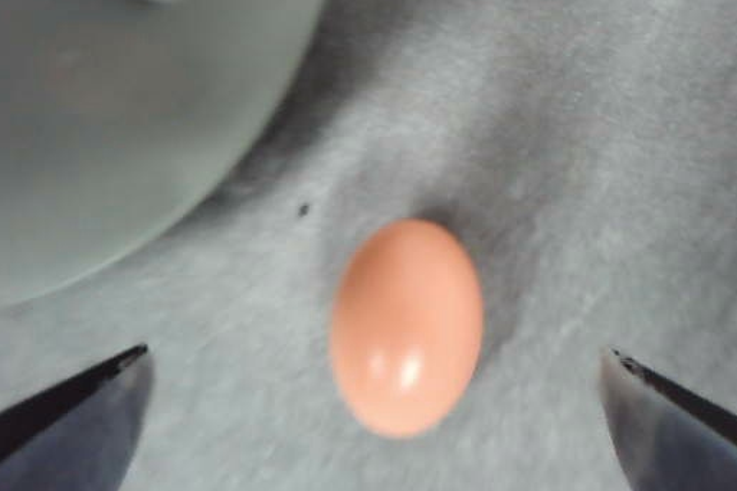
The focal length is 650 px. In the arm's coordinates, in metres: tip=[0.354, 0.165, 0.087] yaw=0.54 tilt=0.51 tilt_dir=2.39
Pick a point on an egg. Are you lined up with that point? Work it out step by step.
Egg: at (406, 326)
Spot straight below the gripper: (408, 353)
Gap right in the image: about 0.000 m
Gap up in the image: about 0.007 m
Image right, in the arm's axes = (cos(yaw), sin(yaw)) = (cos(0.54), sin(0.54)) = (0.858, 0.514)
Image up, in the arm's axes = (-sin(yaw), cos(yaw)) = (-0.514, 0.858)
Move = gap right * image right + gap up * image up = 0.000 * (0.858, 0.514) + 0.007 * (-0.514, 0.858) = (-0.004, 0.006) m
New position = tip + move = (0.354, 0.165) + (-0.004, 0.006) = (0.350, 0.171) m
Distance to move = sqrt((-0.004)^2 + 0.006^2) = 0.007 m
Lined up (within 0.02 m)? 0.007 < 0.02, so yes
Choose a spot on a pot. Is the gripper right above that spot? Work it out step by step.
Pot: at (91, 82)
Spot straight below the gripper: (408, 353)
Gap right in the image: about -0.053 m
Gap up in the image: about 0.052 m
Image right, in the arm's axes = (cos(yaw), sin(yaw)) = (cos(0.54), sin(0.54)) = (0.858, 0.514)
Image up, in the arm's axes = (-sin(yaw), cos(yaw)) = (-0.514, 0.858)
Move = gap right * image right + gap up * image up = -0.053 * (0.858, 0.514) + 0.052 * (-0.514, 0.858) = (-0.072, 0.017) m
New position = tip + move = (0.354, 0.165) + (-0.072, 0.017) = (0.282, 0.182) m
Distance to move = sqrt((-0.072)^2 + 0.017^2) = 0.074 m
Lined up (within 0.02 m)? 0.074 >= 0.02, so no
